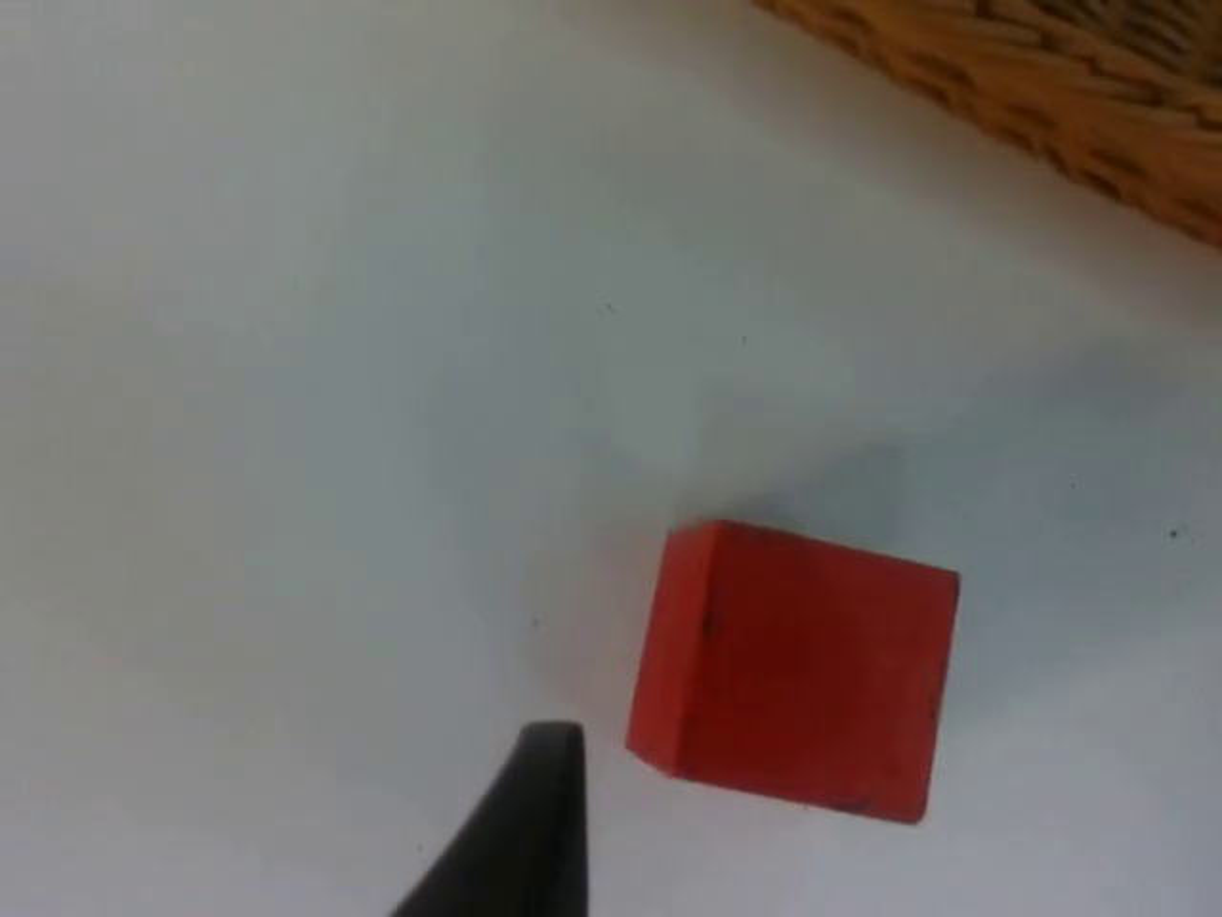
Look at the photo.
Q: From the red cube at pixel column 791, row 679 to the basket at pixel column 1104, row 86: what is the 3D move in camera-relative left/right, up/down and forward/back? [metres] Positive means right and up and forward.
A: +0.062, +0.113, +0.011
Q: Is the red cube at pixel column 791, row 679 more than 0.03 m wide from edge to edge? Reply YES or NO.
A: YES.
